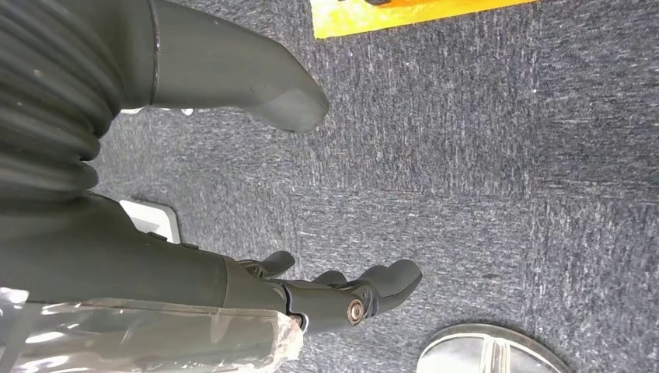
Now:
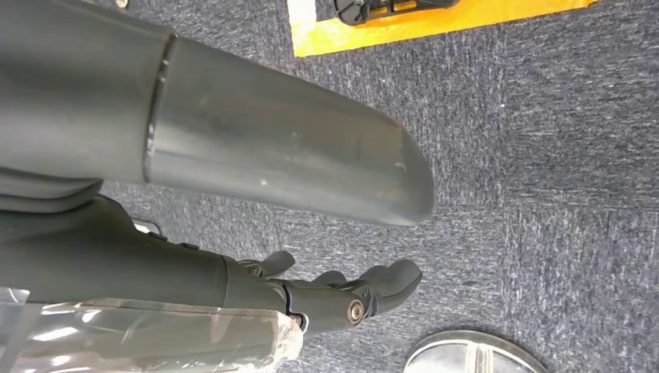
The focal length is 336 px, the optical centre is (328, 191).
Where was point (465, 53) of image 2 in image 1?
[496, 34]
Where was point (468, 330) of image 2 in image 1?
[486, 324]
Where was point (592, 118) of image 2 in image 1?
[634, 105]
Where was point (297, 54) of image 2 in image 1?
[317, 35]
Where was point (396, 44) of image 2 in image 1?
[422, 25]
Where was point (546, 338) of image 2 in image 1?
[569, 336]
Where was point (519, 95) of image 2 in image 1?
[553, 80]
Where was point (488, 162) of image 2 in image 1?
[516, 151]
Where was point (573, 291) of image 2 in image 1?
[601, 288]
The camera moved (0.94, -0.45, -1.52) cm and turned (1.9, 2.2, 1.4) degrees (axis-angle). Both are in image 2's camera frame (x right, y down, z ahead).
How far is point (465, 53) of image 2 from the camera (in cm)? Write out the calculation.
Match in image 1: (496, 34)
Lens distortion: small
Without the rotation = (496, 34) rotated by (-1.9, -2.2, -1.4) degrees = (474, 46)
Parallax in x = 474 - 465 = 9 px, too small to triangulate
Estimated depth ≈ 56.1 cm
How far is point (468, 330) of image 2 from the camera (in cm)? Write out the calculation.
Match in image 1: (486, 324)
Lens distortion: small
Without the rotation = (486, 324) rotated by (-1.9, -2.2, -1.4) degrees = (476, 331)
Parallax in x = 476 - 468 = 8 px, too small to triangulate
Estimated depth ≈ 68.7 cm
